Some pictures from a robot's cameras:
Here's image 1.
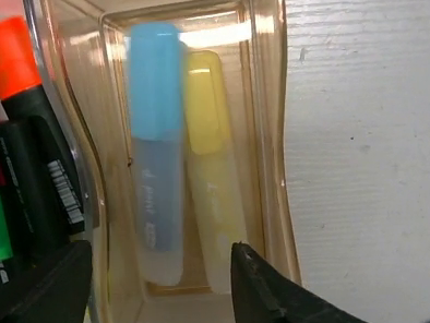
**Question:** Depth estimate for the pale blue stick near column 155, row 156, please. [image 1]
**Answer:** The depth is 196 mm.

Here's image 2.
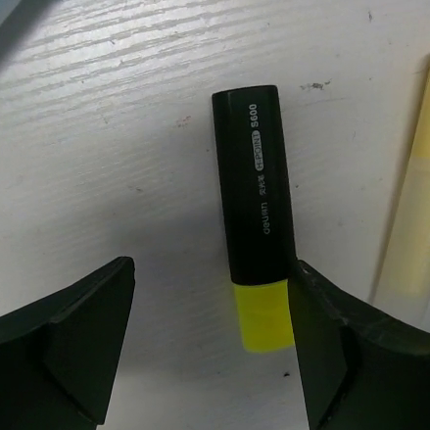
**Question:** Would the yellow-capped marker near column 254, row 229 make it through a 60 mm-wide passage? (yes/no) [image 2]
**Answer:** yes

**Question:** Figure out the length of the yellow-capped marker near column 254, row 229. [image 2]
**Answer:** Somewhere around 104 mm.

